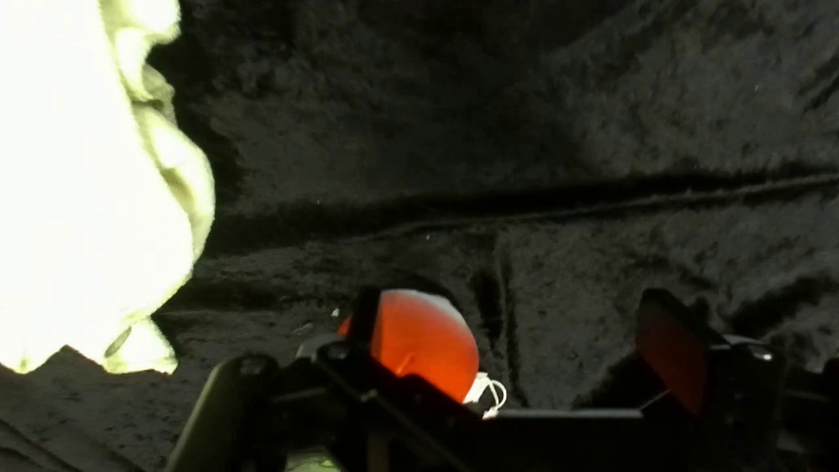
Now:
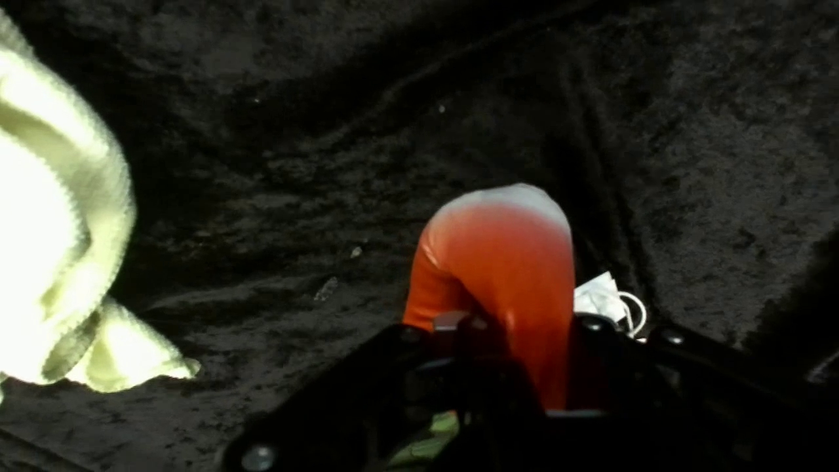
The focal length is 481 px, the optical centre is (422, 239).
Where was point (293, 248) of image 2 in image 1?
[297, 296]
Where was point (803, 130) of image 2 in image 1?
[612, 303]
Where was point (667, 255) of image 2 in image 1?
[530, 354]
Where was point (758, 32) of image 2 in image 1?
[602, 250]
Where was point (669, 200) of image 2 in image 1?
[539, 323]
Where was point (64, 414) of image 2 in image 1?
[24, 384]
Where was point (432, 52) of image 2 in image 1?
[435, 208]
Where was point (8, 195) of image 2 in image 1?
[158, 233]
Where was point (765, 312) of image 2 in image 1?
[575, 401]
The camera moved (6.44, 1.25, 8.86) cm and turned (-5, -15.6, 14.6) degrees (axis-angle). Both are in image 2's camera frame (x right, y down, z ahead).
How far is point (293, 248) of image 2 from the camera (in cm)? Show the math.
Match in image 1: (297, 296)
Lens distortion: small
Without the rotation = (297, 296) rotated by (5, 15.6, -14.6) degrees = (442, 265)
Shift in x = 442 - 293 = 149 px
Pixels from centre = 442 - 422 = 20 px
Depth = (focal length * move right - pixels from centre * move ahead) / shift = (481 * 6.44 - 20 * 8.86) / 149 = (3097.64 - 177.2) / 149 = 2920.44 / 149 = 19.6 cm
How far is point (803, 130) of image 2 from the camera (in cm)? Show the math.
Match in image 1: (612, 303)
Lens distortion: small
Without the rotation = (612, 303) rotated by (5, 15.6, -14.6) degrees = (791, 191)
Shift in y = 191 - 130 = 61 px
Pixels from centre = 191 - 239 = -48 px
Depth = (focal length * move down - pixels from centre * move ahead) / shift = (481 * 1.25 - (-48) * 8.86) / 61 = (601.25 - (-425.28)) / 61 = 1026.53 / 61 = 16.8 cm
